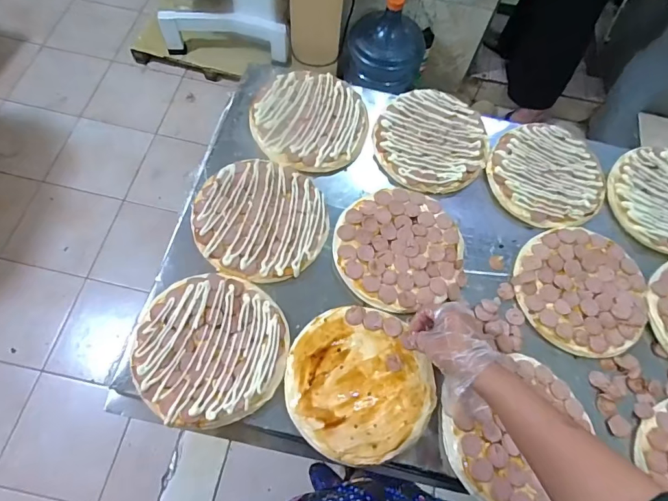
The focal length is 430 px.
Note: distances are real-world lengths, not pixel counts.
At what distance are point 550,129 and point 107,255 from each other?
1.433 meters

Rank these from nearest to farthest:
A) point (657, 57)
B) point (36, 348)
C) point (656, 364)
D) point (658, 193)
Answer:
point (656, 364) → point (658, 193) → point (36, 348) → point (657, 57)

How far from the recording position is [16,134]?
1701 millimetres

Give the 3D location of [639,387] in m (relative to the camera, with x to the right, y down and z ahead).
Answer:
(0.438, 0.196, 0.614)

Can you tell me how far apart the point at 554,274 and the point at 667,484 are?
29.4 centimetres

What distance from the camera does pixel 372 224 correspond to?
66.2 centimetres

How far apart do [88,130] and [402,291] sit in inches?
64.81

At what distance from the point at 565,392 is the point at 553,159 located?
0.385 m

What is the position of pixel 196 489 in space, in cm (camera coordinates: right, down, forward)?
(-39.4, 68.3, 122.9)

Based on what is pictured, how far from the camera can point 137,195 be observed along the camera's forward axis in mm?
1622

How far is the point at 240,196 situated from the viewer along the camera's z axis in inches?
25.67

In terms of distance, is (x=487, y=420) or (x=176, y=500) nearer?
(x=487, y=420)

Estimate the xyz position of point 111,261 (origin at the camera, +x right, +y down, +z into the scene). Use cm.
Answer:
(-78.6, 4.0, 150.5)

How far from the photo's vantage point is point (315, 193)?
26.73 inches

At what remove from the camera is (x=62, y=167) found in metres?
1.663

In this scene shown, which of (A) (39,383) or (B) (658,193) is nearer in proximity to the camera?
(B) (658,193)

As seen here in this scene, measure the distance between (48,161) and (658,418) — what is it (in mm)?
1982

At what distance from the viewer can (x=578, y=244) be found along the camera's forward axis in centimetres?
67.6

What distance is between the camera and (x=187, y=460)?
1.253 meters

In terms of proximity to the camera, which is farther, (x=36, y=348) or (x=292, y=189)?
(x=36, y=348)

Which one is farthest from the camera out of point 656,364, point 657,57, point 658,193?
point 657,57

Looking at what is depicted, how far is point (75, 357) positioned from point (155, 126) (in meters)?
0.957

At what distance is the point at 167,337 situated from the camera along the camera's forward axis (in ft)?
1.847
